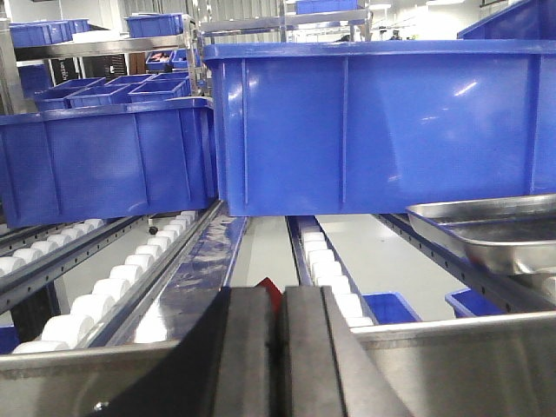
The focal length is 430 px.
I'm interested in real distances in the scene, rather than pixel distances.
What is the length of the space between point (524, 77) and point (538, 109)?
0.116 ft

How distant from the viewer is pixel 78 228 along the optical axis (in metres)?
0.601

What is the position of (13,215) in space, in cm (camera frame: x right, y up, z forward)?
(-38.4, -3.6, 65.5)

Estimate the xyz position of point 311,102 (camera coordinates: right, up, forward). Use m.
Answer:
(0.044, 0.090, 0.436)

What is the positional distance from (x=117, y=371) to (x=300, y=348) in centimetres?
13.9

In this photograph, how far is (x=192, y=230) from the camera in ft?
1.862

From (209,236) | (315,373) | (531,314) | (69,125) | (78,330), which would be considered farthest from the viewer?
(69,125)

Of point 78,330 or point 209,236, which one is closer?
point 78,330

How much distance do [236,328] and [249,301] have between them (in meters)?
0.010

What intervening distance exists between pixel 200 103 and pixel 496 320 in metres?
0.525

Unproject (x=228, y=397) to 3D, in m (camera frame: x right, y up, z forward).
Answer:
(-0.006, -0.033, 0.069)

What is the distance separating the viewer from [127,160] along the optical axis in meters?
0.645

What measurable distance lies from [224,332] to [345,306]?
0.226 meters

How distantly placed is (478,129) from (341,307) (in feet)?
0.873

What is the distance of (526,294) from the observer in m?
0.290

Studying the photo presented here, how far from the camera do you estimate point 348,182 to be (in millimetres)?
464

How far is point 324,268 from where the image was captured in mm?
385

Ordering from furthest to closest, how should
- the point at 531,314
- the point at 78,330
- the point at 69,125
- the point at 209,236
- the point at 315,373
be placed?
the point at 69,125 → the point at 209,236 → the point at 78,330 → the point at 531,314 → the point at 315,373

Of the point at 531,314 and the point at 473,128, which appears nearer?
the point at 531,314

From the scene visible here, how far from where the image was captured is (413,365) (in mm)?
186

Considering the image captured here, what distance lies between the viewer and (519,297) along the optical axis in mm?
292

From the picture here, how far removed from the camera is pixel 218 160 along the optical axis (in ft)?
1.500

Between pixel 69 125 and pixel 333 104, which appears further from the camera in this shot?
pixel 69 125
